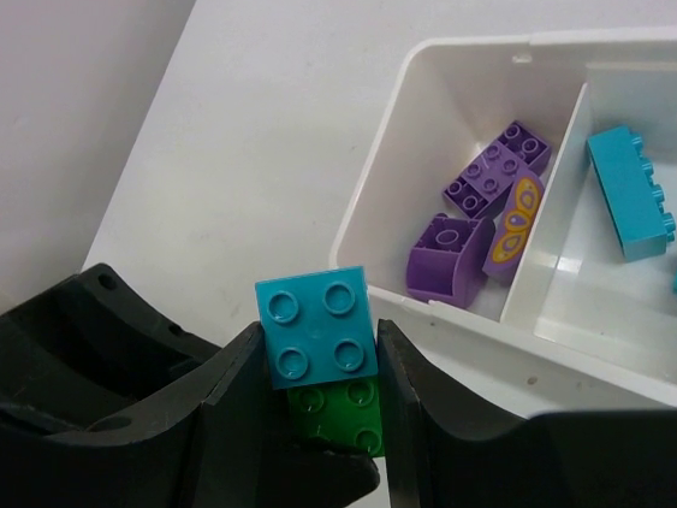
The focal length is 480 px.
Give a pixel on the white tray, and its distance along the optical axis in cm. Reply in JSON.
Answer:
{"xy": [473, 325], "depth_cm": 20.2}

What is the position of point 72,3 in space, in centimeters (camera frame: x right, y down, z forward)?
(-31.4, -29.6, 56.7)

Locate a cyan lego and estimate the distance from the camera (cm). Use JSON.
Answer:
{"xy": [315, 325], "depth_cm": 13.3}

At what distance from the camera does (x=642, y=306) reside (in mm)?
246

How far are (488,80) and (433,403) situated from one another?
0.773ft

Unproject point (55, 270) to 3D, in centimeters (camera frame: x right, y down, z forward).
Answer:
(-37.5, 2.2, 62.7)

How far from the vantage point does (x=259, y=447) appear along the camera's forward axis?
11.9 cm

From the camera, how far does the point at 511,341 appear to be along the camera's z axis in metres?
0.191

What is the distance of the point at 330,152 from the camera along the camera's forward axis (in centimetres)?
40.9

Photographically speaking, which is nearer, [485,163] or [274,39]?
[485,163]

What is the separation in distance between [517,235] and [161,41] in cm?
59.0

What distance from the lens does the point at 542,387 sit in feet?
0.872

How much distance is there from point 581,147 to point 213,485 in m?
0.248

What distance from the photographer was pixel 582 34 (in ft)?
0.700

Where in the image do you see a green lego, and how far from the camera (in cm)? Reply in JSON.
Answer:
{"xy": [345, 417], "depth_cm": 14.1}

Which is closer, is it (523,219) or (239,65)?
(523,219)

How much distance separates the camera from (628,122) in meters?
0.247

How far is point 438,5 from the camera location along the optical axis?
0.387 meters

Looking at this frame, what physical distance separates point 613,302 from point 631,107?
0.331 ft

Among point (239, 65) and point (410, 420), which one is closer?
point (410, 420)
